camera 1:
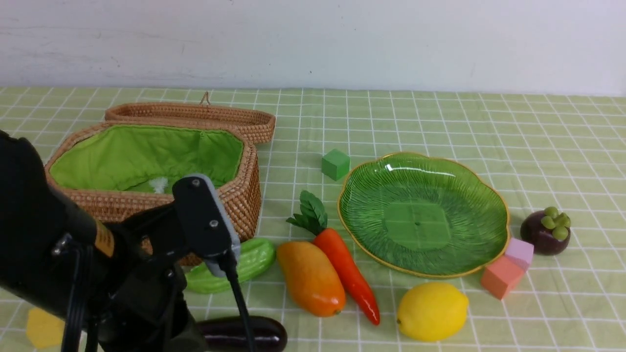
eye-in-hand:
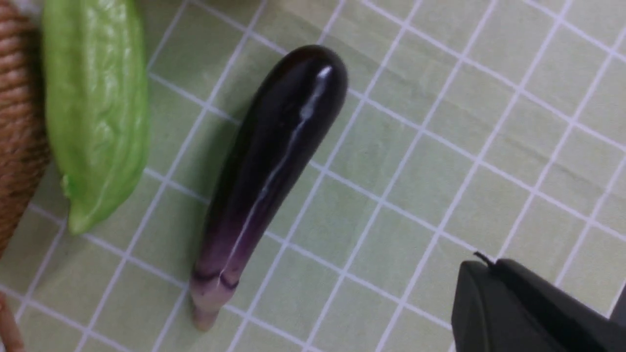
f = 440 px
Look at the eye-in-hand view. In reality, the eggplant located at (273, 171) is 37 mm wide.
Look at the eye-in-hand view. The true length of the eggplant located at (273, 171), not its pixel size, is 146 mm.
